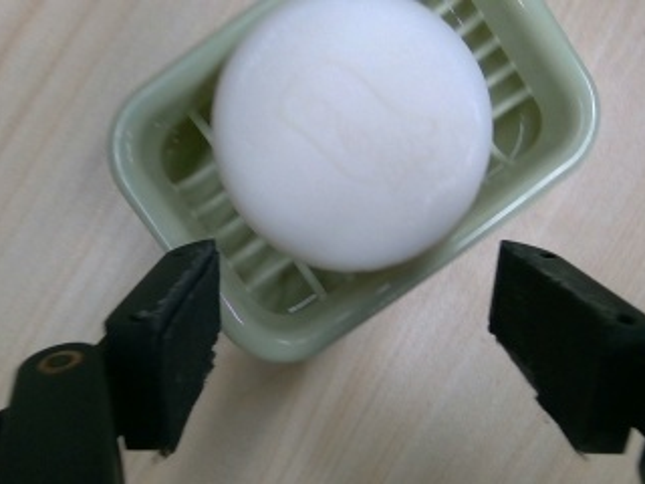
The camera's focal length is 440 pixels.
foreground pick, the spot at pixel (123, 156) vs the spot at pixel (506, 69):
the spot at pixel (123, 156)
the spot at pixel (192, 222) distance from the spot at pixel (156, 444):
0.073 m
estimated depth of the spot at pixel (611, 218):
0.154 m
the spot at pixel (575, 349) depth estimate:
0.073 m
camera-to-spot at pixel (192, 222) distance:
0.131 m
